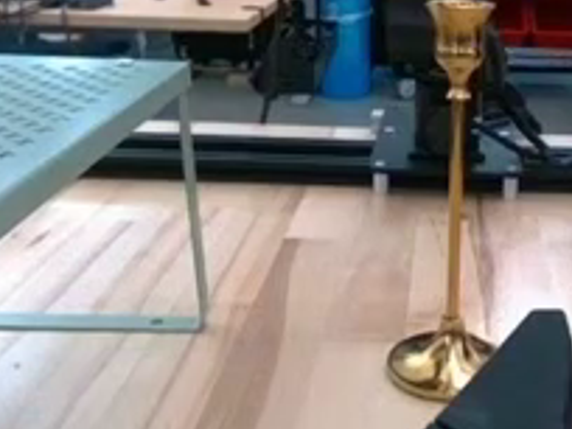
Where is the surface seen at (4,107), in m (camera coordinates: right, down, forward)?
(-0.108, -0.043, 0.397)

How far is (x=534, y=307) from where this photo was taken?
0.543 meters

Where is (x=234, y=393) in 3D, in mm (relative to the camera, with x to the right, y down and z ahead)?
(-23, 89, 470)

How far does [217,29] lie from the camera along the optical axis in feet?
6.986

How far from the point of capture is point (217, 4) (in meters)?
2.306

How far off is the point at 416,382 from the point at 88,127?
0.677 feet

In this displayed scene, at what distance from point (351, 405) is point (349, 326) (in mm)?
83

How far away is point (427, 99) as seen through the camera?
736mm

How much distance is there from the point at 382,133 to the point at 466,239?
0.589 ft

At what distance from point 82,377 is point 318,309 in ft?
0.444

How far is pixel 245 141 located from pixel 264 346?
0.324 m

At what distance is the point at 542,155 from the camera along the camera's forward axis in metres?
0.751

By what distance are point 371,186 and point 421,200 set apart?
0.179ft

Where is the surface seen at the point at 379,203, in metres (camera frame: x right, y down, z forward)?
(0.076, -0.009, 0.722)

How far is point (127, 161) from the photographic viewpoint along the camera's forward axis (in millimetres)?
787

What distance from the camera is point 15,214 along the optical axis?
0.297 meters

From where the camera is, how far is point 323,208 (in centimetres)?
71.3

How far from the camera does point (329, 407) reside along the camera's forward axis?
45.2 cm
